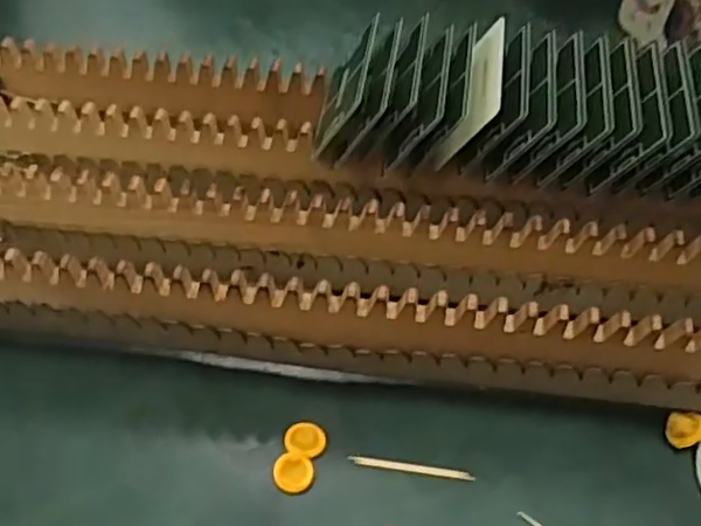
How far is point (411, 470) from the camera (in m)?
0.381
